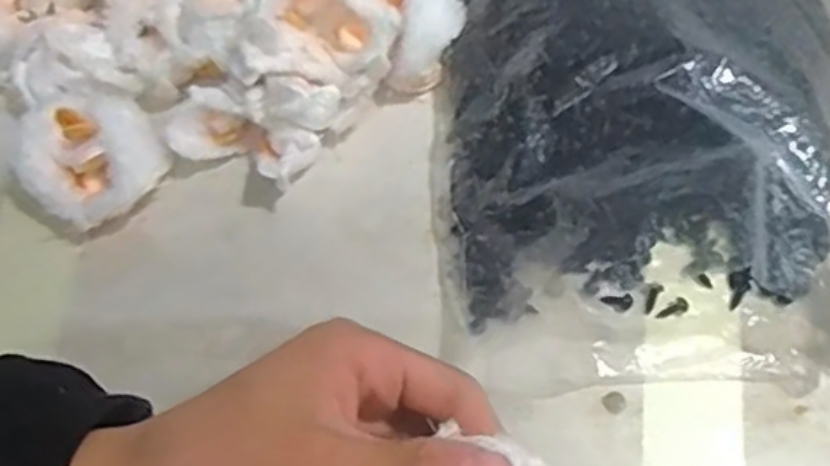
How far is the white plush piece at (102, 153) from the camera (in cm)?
39.4
